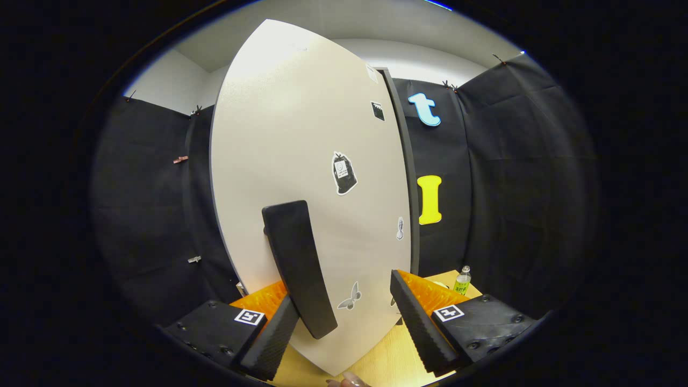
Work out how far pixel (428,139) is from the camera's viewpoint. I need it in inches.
approximately 34.5 in

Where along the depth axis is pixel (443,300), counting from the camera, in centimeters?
approximately 8.2 cm

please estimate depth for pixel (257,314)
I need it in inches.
approximately 2.6 in

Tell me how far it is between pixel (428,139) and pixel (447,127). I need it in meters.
approximately 0.194 m

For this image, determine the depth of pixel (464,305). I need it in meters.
approximately 0.064 m

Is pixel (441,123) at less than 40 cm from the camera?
nope

